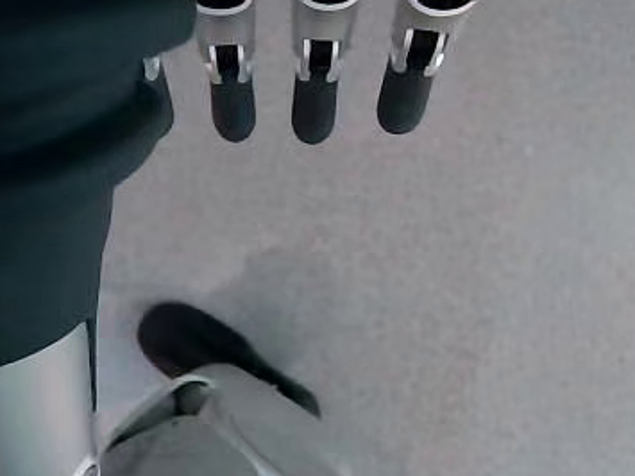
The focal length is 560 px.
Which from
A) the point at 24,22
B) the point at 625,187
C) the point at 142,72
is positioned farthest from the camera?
the point at 625,187

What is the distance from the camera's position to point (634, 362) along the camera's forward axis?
1.933 ft

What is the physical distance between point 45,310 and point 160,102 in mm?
33

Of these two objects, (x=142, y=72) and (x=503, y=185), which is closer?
(x=142, y=72)

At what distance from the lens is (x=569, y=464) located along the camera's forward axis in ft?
1.862

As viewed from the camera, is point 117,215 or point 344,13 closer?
point 344,13

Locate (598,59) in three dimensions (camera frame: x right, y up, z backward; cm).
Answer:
(28.9, 18.5, -63.0)

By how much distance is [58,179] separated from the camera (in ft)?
0.207

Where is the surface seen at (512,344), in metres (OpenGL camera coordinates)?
(0.189, -0.105, -0.575)

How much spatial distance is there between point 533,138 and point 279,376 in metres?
0.354

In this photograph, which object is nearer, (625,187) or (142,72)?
(142,72)

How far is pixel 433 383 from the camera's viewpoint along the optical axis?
22.04 inches

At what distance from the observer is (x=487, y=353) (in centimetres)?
57.1

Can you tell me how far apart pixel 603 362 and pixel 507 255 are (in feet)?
0.455

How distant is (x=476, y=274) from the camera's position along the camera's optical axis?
0.580 meters

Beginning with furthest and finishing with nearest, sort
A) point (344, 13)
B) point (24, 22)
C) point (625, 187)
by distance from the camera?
point (625, 187)
point (344, 13)
point (24, 22)

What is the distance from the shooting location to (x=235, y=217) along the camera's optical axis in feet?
1.822

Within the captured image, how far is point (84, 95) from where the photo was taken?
6.2cm

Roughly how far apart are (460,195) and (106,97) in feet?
1.807

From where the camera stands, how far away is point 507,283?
58.3 cm

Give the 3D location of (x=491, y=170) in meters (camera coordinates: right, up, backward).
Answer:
(0.173, 0.067, -0.597)

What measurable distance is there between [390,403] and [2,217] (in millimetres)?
527

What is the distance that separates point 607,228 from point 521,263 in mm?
96
